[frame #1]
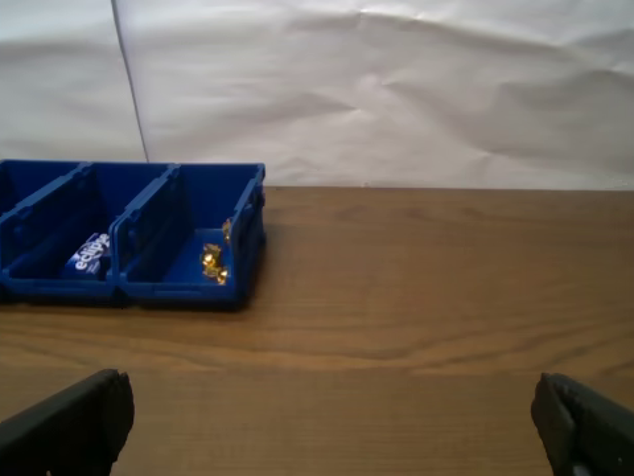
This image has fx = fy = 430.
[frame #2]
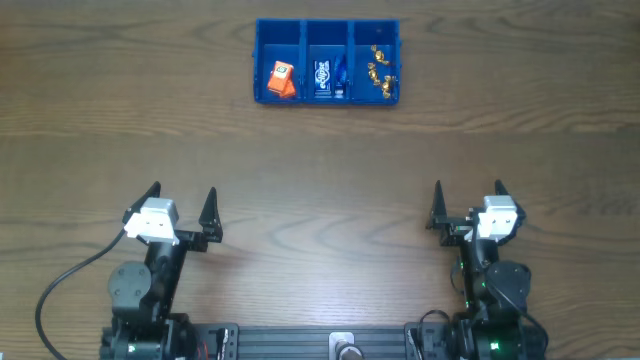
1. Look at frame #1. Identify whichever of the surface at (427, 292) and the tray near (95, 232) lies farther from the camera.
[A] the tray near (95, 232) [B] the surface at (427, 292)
A
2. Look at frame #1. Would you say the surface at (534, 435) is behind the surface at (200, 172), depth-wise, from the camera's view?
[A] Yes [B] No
B
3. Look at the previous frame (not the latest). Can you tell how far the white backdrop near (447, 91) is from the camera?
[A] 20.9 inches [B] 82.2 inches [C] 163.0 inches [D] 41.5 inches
A
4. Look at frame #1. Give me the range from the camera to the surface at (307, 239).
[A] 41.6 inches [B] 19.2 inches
B
